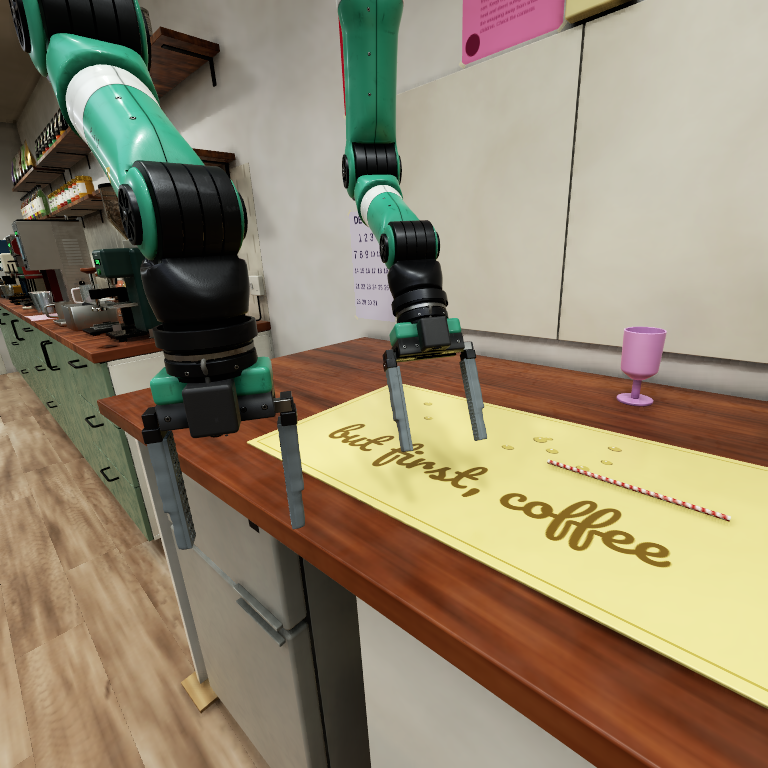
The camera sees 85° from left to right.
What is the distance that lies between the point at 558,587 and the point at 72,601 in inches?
73.83

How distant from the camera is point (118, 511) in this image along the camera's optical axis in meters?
2.086

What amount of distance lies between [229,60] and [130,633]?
211.9cm

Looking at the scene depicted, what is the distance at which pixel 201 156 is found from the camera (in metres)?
1.657

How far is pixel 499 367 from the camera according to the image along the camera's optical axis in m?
1.034

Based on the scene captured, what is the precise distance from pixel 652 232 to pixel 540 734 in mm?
835

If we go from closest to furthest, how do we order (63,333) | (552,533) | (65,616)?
1. (552,533)
2. (65,616)
3. (63,333)

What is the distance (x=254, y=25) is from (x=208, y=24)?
0.343m

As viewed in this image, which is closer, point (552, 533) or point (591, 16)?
point (552, 533)

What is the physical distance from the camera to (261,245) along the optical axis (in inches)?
70.14

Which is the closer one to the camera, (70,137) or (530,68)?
(530,68)

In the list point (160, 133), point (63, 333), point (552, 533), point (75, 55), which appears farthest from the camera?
point (63, 333)

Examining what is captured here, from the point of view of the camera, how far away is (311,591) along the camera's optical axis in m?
0.715

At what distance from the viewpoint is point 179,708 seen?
116.2 cm

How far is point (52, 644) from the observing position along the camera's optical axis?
1377 mm

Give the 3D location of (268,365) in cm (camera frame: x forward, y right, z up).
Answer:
(31.3, -8.7, 1.4)

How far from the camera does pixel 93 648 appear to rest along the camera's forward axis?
135.5cm

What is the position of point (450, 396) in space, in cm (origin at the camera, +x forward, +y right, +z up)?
(84.3, 13.5, -2.5)

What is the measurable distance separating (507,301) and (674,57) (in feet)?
1.709

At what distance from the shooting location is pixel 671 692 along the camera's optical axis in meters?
0.285

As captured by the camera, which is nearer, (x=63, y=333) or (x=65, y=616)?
(x=65, y=616)

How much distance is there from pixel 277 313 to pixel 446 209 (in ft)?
3.222

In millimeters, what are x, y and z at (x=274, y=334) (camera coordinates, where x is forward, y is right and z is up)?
(1896, -500, 226)
